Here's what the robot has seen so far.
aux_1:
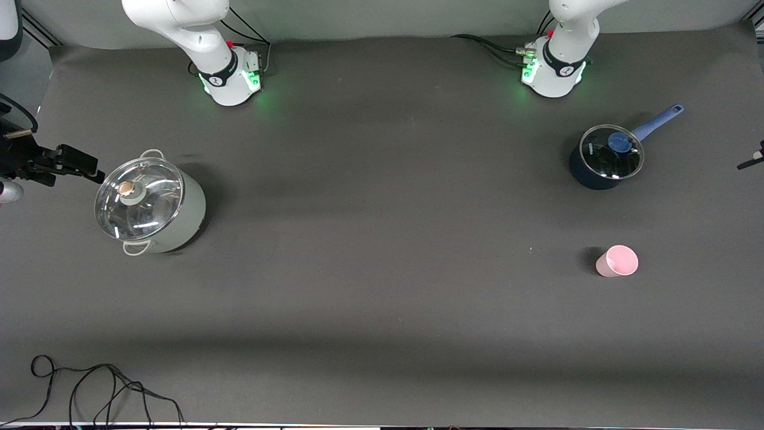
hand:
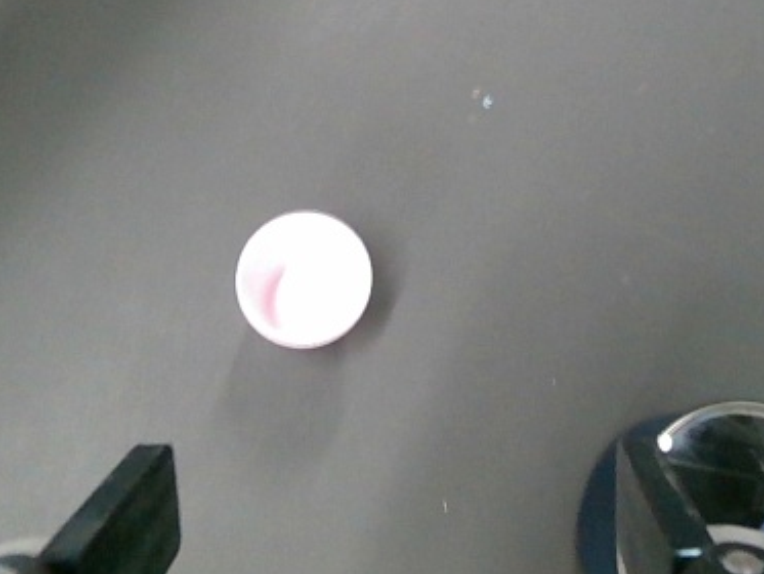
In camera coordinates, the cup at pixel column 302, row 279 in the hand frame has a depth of 0.498 metres.
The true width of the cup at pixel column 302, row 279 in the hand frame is 0.079 metres.
